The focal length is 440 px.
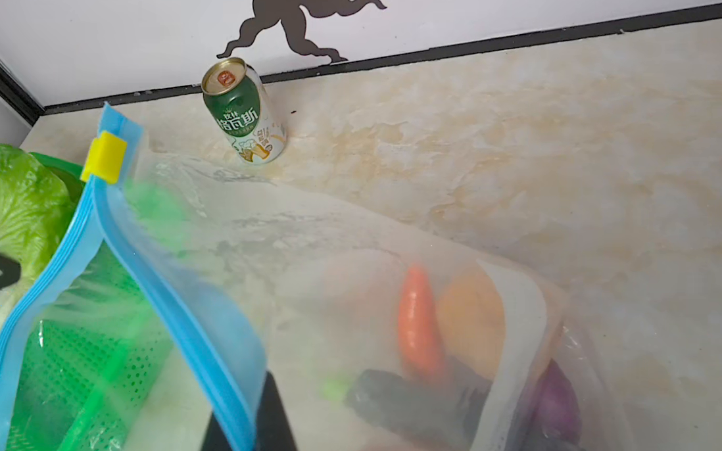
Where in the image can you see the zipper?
[8, 359]

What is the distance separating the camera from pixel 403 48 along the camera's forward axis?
1.897 ft

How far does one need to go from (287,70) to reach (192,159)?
0.618 feet

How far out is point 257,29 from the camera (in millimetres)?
576

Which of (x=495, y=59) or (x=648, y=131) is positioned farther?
(x=495, y=59)

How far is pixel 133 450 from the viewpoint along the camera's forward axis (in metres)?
0.39

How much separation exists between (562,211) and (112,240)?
0.39 m

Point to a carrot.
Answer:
(420, 316)

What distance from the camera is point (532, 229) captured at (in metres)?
0.42

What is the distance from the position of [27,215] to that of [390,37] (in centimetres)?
46.2

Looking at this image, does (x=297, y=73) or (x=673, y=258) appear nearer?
(x=673, y=258)

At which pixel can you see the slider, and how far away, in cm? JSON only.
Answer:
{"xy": [104, 158], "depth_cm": 11.0}

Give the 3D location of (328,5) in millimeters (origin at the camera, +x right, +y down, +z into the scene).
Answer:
(-40, -262, 540)

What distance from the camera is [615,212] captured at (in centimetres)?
40.9

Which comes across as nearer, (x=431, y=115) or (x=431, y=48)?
(x=431, y=115)

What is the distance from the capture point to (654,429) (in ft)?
1.12

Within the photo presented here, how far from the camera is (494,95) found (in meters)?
0.49

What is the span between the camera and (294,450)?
77 millimetres

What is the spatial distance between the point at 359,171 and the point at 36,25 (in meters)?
0.58

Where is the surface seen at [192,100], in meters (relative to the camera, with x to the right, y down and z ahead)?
(-0.251, -0.173, 0.611)
